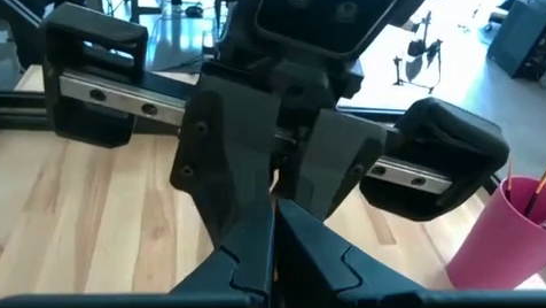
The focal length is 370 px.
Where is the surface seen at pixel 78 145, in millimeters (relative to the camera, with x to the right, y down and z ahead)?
(-271, -12, 501)

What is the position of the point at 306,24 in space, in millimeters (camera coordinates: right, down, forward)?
(13, -49, 143)

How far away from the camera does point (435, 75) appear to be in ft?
8.825

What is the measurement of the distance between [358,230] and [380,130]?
0.352 meters

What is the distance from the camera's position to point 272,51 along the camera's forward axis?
15.1cm

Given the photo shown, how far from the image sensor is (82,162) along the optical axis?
0.477 metres

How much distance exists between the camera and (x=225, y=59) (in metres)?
0.150

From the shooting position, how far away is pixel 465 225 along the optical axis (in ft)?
1.673

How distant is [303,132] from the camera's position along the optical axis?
0.510 ft

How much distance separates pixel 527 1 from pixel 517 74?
545 millimetres

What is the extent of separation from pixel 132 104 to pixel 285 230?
87 mm

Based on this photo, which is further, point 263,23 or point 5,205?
point 5,205

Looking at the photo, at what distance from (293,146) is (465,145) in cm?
6.9

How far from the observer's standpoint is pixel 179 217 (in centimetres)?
43.8

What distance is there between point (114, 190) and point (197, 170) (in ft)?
1.161

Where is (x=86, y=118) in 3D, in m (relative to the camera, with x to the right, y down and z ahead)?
(-0.083, -0.016, 0.160)

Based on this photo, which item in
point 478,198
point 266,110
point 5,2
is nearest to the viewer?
point 266,110

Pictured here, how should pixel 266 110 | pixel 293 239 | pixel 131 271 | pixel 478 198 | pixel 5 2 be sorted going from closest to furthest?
pixel 293 239 < pixel 266 110 < pixel 131 271 < pixel 5 2 < pixel 478 198

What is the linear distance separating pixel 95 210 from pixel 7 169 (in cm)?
13.8

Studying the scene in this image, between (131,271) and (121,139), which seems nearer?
(121,139)

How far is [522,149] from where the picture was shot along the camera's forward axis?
7.590 feet

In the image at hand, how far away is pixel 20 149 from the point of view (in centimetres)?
47.5
